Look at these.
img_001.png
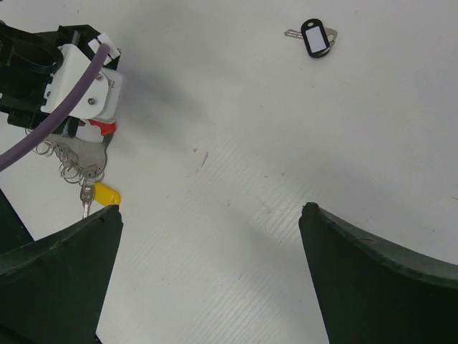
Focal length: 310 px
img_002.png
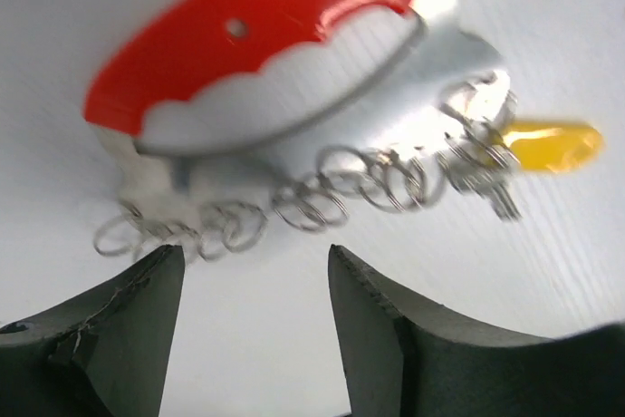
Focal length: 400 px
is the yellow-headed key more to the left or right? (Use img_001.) left
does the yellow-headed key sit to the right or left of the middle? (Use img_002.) right
